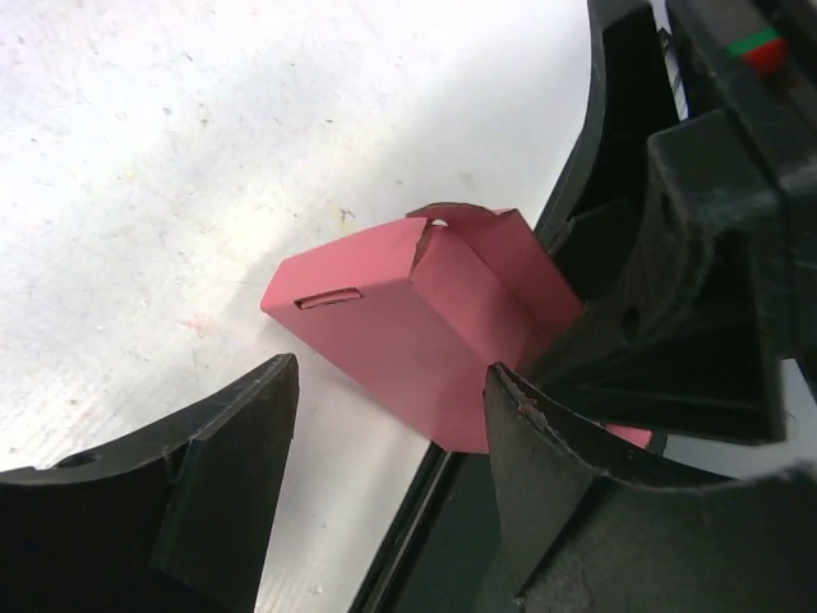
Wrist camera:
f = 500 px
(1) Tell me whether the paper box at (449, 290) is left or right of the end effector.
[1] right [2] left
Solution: [1]
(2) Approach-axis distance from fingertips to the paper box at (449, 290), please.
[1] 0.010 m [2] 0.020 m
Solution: [2]
